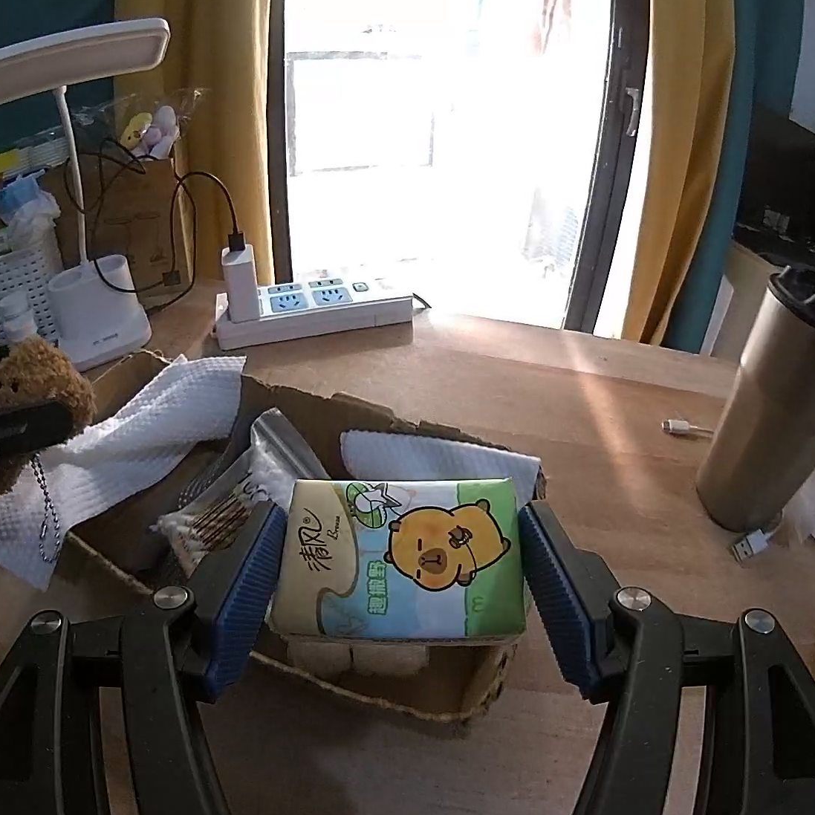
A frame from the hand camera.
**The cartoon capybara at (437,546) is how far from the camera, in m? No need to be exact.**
0.11 m.

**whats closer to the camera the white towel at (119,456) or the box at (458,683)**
The box.

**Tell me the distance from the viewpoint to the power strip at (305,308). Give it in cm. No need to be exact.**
41 cm.

